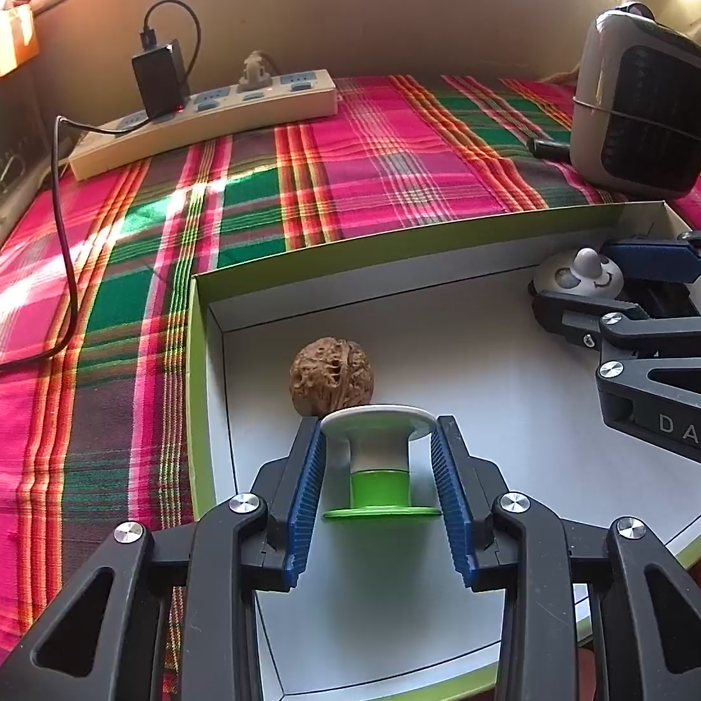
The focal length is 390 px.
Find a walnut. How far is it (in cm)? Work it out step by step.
Location: (332, 373)
Endpoints: (289, 386), (369, 363)
Span in the image = √((369 − 289)² + (386 − 363)²) = 83 px
Actual span ≈ 2.7 cm
Depth = focal length × actual span / span in the image = 390 × 2.7 / 83 = 12.7 cm
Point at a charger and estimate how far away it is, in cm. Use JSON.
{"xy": [161, 76], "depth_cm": 24.5}
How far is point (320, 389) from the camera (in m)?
0.119
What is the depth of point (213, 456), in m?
0.108
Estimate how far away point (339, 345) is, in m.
0.129
